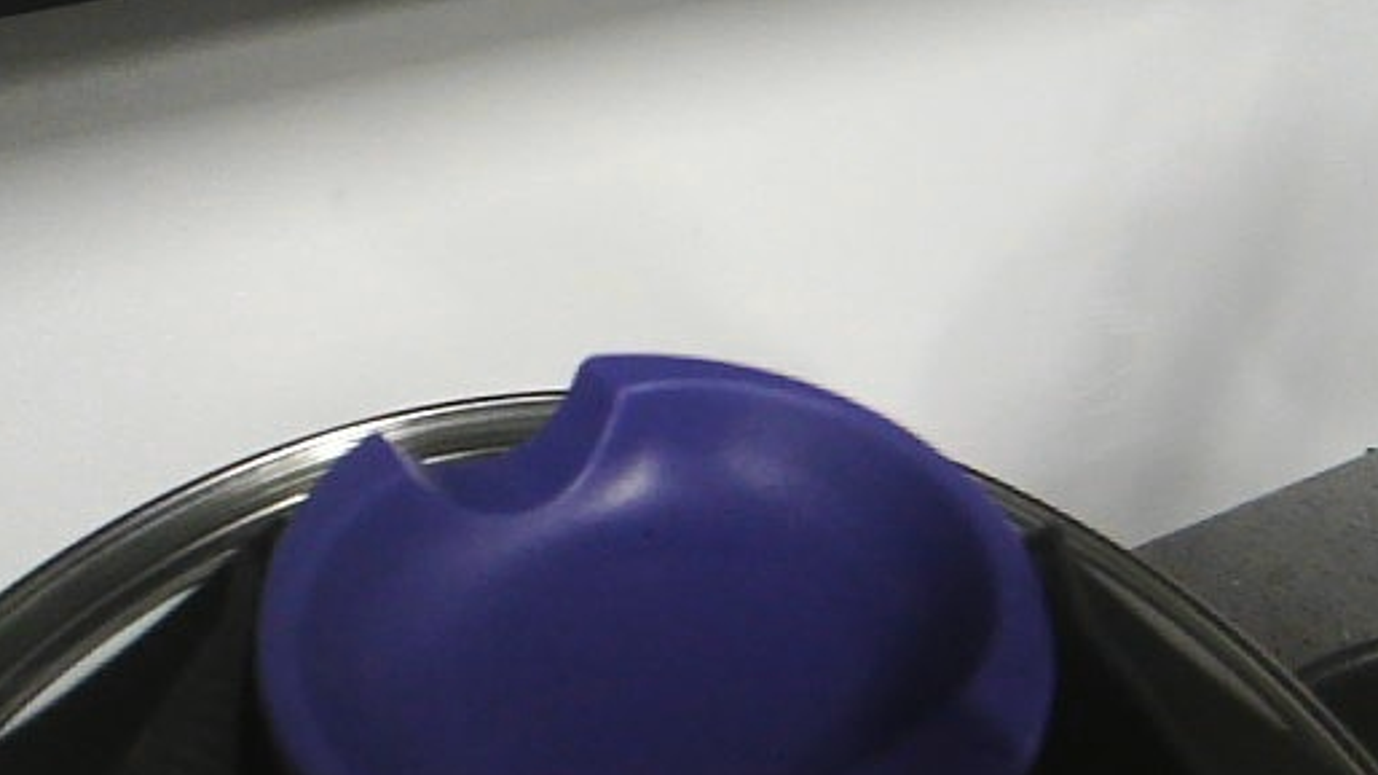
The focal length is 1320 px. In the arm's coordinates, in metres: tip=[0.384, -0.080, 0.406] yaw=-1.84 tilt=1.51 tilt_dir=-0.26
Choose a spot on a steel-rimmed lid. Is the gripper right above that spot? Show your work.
Steel-rimmed lid: at (73, 575)
Where the gripper would land: (656, 615)
Offset right in the picture ≈ -0.073 m
Offset up in the picture ≈ 0.039 m
Picture right, in the arm's axes = (cos(yaw), sin(yaw)) = (cos(-1.84), sin(-1.84)) = (-0.266, -0.964)
Picture up, in the arm's axes = (-sin(yaw), cos(yaw)) = (0.964, -0.266)
Move = offset right × picture right + offset up × picture up = -0.073 × (-0.266, -0.964) + 0.039 × (0.964, -0.266) = (0.057, 0.060) m
Goal = tip + move = (0.384, -0.080) + (0.057, 0.060) = (0.441, -0.020) m
Distance to move = √(0.057² + 0.060²) = 0.083 m
Lined up (within 0.02 m)? 0.083 ≥ 0.02, so no
